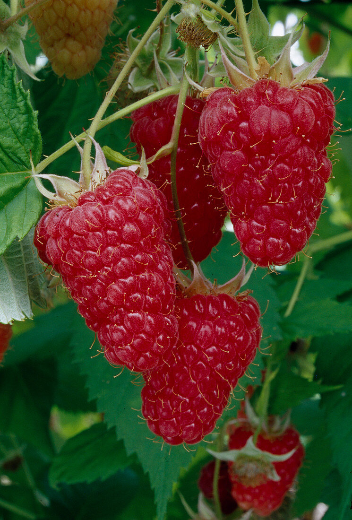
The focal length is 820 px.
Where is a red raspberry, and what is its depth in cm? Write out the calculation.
Pixel: (117, 266)
Edges: (95, 190), (146, 368)
Size in the image = √((146 − 95)² + (368 − 190)²) = 185 px
True size ≈ 2.6 cm
Distance = focal length × true size ÷ size in the image = 820 × 2.6 ÷ 185 = 11.5 cm
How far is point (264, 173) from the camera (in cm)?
11.4
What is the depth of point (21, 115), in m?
0.121
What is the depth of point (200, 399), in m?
0.130
